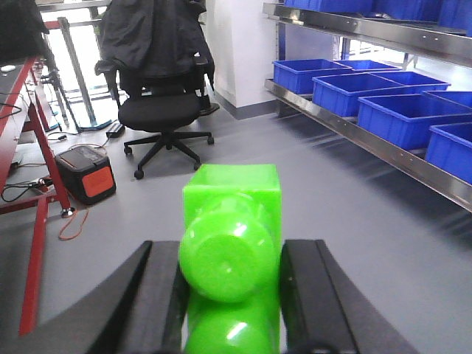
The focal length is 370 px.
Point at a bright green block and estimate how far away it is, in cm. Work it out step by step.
Location: (230, 245)
Endpoints: (180, 259), (279, 259)
Size in the image = 279 - 180 = 99 px
Actual size: about 2.6 cm
Distance from the camera = focal length * actual size / size in the image = 370 * 2.6 / 99 = 9.7 cm
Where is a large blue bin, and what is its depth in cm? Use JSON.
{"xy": [336, 94], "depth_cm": 207.0}
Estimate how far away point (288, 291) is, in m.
0.093
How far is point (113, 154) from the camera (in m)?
2.611
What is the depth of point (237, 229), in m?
0.092
